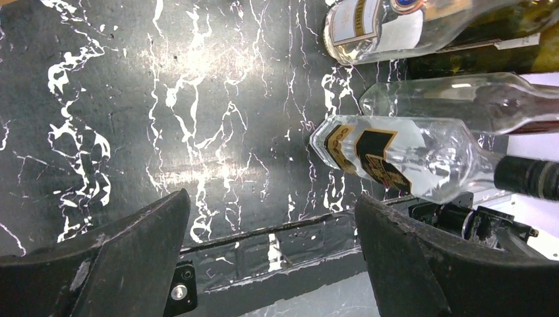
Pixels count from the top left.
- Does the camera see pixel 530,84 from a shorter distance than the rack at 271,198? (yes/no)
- yes
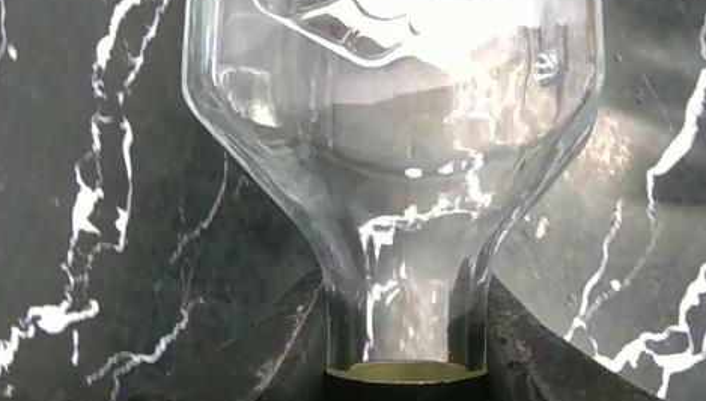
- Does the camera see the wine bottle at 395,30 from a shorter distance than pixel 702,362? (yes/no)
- yes
